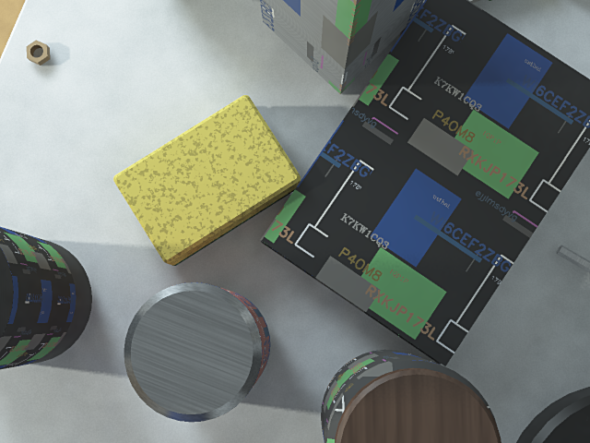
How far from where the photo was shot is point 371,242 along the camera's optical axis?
52.6 cm

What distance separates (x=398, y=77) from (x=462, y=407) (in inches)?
8.84

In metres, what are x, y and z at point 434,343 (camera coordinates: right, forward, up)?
(0.081, 0.520, -0.071)

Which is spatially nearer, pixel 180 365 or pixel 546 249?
pixel 180 365

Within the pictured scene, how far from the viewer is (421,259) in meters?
0.525

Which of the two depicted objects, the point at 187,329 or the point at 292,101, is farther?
the point at 292,101

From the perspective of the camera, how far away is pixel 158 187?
522mm

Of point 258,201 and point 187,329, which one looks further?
point 258,201

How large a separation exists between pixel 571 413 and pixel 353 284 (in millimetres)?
142

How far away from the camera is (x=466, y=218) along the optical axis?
527mm

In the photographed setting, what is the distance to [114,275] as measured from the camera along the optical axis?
0.548 metres

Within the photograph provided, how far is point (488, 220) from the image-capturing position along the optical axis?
527mm

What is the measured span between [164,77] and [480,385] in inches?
10.72

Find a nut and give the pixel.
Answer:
(35,46)

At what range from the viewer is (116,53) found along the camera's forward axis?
0.562m

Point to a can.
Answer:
[195,351]

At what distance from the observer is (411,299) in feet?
1.714

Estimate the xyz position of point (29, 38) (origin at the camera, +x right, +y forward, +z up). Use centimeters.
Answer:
(-16.8, 56.4, 11.6)

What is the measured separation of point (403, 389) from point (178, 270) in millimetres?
204
